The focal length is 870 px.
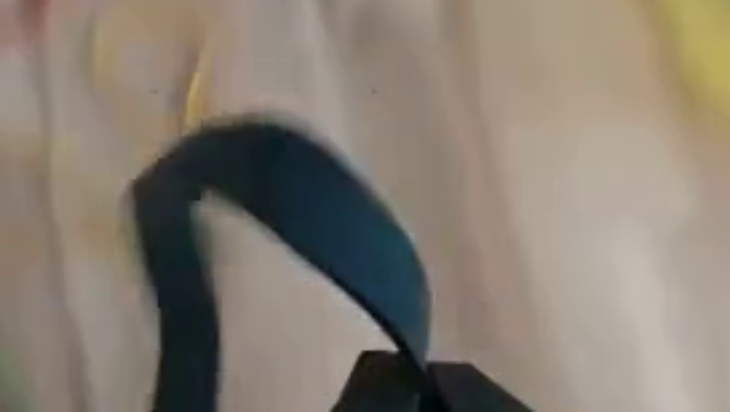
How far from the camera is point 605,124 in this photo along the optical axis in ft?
1.030

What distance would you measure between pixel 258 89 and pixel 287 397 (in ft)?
0.315

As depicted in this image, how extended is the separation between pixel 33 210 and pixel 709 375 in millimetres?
220

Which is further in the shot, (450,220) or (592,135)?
(592,135)

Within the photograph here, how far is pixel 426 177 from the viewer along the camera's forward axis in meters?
0.281

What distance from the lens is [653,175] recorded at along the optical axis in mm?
313

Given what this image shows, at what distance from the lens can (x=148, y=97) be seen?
25.9 centimetres

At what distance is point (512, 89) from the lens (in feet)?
1.003

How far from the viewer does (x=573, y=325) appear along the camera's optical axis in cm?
27.9

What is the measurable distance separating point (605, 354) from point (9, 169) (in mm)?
190

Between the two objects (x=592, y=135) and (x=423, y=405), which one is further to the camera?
(x=592, y=135)

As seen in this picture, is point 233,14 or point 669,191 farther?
point 669,191

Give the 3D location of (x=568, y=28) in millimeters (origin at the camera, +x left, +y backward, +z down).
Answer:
(-75, -325, -66)

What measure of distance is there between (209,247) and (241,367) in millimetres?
36

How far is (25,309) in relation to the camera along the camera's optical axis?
22.6 cm

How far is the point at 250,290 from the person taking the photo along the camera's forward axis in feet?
0.814

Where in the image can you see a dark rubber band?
[250,260]

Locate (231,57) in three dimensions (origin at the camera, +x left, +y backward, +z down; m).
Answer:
(0.042, -0.273, -0.046)
